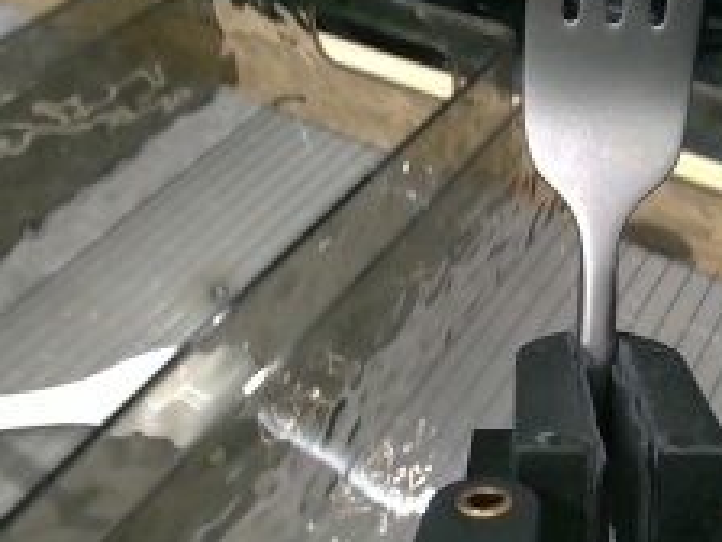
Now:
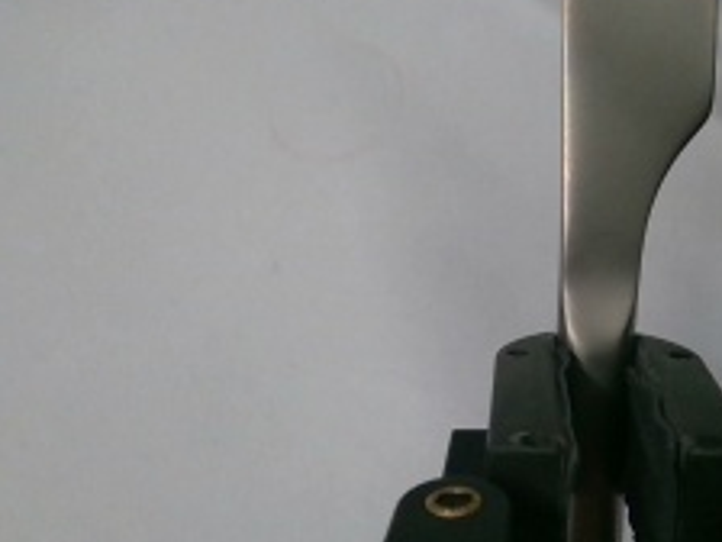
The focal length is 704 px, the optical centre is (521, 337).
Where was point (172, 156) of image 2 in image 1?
out of view
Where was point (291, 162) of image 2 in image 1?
out of view
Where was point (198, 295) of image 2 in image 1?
out of view
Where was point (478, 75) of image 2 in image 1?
out of view
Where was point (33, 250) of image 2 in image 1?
out of view
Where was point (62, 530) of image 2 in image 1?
out of view
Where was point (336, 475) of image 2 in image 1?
out of view
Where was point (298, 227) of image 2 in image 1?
out of view
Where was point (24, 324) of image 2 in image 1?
out of view
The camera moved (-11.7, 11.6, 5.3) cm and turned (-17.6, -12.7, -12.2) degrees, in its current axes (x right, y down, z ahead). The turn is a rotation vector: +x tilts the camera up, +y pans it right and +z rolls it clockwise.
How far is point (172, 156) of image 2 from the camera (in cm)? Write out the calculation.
Same point in image 1: out of view, so can't triangulate
Depth by eye: about 20.0 cm
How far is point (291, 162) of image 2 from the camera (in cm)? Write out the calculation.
Same point in image 1: out of view, so can't triangulate
Depth by eye: about 19.3 cm
